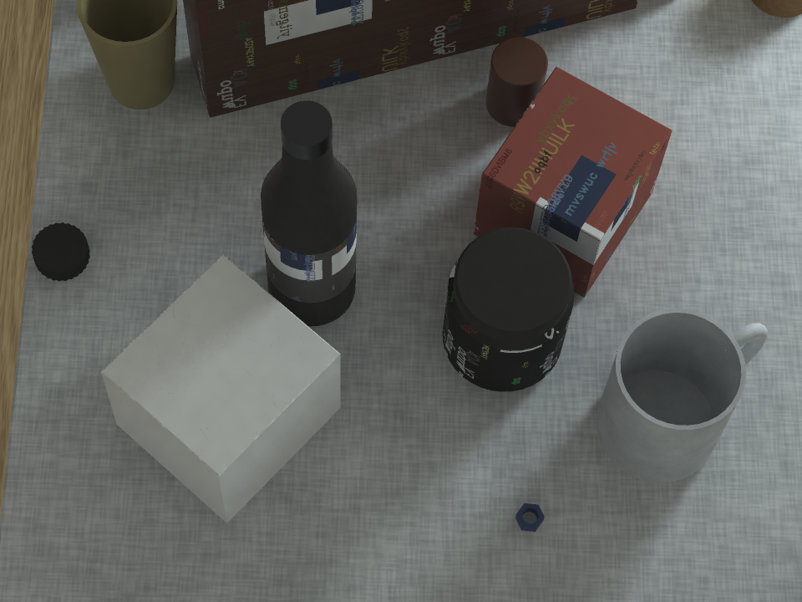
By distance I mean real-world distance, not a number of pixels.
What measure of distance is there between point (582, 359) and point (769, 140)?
220mm

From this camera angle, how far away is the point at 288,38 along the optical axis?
1.347 meters

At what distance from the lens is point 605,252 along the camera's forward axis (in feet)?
4.377

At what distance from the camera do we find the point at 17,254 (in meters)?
2.148

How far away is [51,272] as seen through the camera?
1.346 m

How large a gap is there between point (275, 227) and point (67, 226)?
0.201 metres

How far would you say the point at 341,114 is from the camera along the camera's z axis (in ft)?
4.648

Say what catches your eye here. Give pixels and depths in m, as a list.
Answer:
- cap (60, 252): 1.353 m
- box (574, 173): 1.298 m

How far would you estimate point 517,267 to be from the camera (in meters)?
1.263

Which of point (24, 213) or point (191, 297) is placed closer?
point (191, 297)

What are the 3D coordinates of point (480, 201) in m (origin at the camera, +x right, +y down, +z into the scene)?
(0.053, -0.067, 1.331)

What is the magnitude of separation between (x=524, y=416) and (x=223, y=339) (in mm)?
219

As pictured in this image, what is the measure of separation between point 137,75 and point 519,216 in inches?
11.02

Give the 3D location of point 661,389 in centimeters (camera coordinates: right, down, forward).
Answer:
(17.5, 5.9, 133.4)

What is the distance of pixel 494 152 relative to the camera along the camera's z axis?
140.8 cm

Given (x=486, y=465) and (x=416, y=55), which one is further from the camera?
(x=416, y=55)

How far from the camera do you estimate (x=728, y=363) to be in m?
1.263

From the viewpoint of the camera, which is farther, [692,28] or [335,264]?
[692,28]
